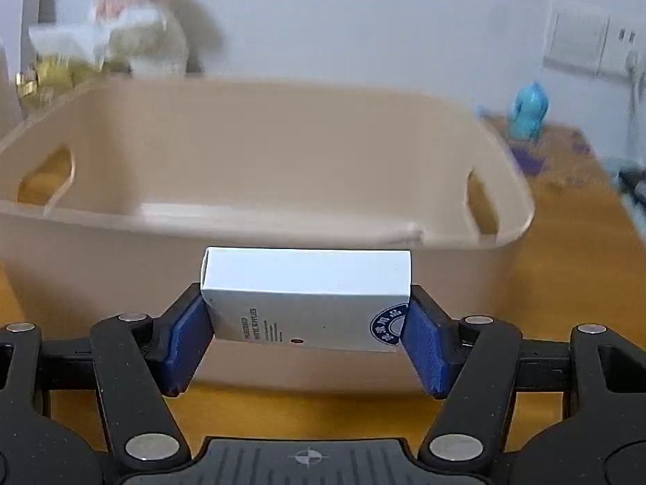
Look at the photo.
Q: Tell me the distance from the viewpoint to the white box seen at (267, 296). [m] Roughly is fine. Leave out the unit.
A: 0.12
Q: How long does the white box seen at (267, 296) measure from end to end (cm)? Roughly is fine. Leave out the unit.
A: 5
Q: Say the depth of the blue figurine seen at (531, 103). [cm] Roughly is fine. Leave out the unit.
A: 60
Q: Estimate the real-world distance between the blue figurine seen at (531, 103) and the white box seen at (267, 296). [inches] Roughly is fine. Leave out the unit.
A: 23
